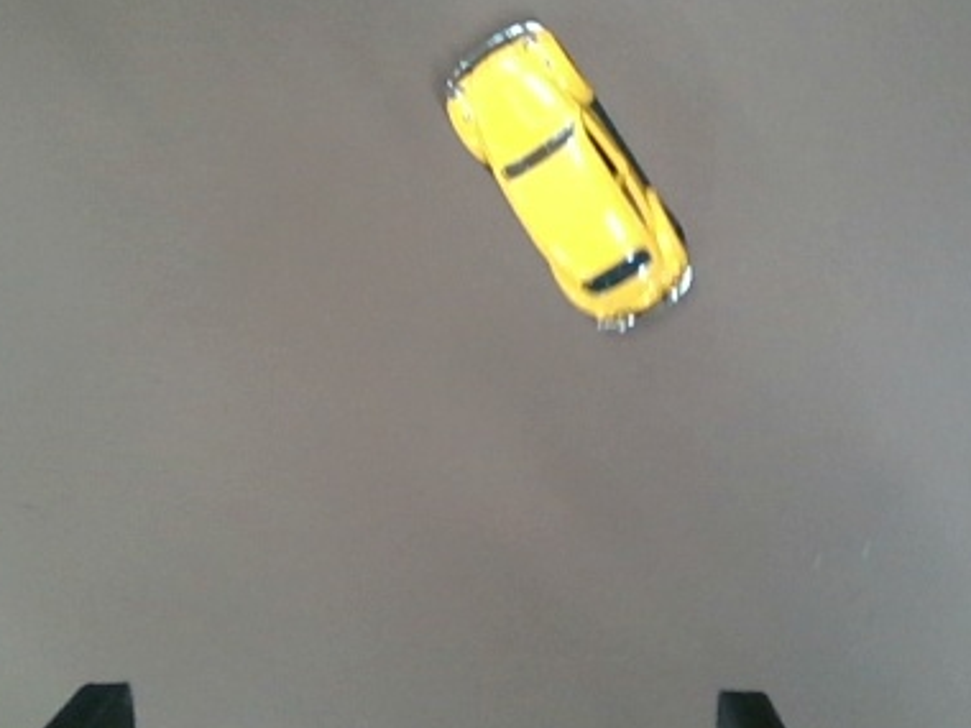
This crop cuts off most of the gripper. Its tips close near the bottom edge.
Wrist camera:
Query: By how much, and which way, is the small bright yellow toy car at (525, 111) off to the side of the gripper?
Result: right: 21 mm
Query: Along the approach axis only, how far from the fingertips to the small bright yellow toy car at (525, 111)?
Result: approximately 190 mm
